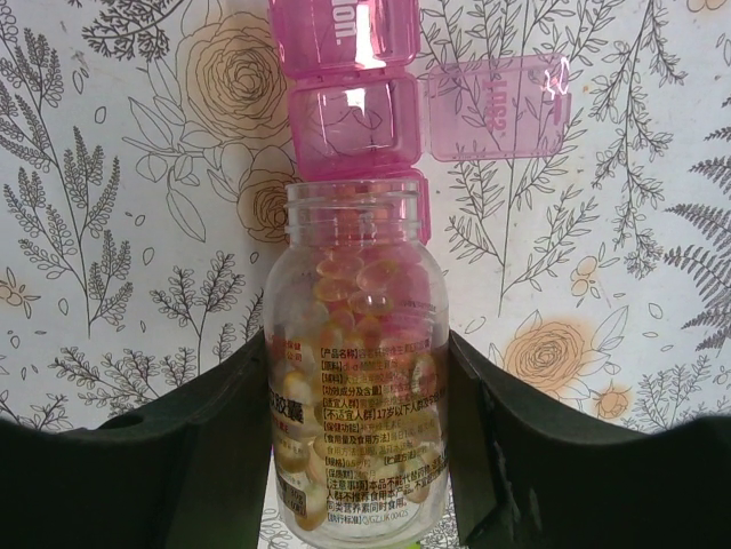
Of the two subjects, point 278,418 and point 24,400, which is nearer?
point 278,418

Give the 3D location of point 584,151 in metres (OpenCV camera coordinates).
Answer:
(0.083, -0.049, 0.170)

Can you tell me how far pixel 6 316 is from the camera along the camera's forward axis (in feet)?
0.52

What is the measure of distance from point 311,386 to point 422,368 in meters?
0.03

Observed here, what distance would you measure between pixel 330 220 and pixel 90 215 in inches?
3.68

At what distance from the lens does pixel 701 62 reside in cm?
16.4

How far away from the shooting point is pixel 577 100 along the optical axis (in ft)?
0.53

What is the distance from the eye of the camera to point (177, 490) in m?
0.07

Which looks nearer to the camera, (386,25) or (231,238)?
(386,25)

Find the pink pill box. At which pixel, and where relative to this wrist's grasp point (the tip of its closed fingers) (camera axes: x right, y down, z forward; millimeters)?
[344,114], offset (-5, -68, -17)

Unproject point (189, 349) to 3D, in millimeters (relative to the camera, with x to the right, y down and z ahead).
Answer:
(-70, 28, 177)

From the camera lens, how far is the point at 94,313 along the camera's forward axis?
0.16 m

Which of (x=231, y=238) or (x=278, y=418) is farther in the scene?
(x=231, y=238)

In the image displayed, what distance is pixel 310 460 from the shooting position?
4.22 inches

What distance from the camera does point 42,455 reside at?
0.140 feet

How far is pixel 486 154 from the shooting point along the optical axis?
0.16 metres

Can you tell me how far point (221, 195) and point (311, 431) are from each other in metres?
0.09

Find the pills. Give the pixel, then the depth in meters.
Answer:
[348, 292], 0.105 meters

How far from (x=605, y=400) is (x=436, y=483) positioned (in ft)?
0.51

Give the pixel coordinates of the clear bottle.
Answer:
(352, 343)
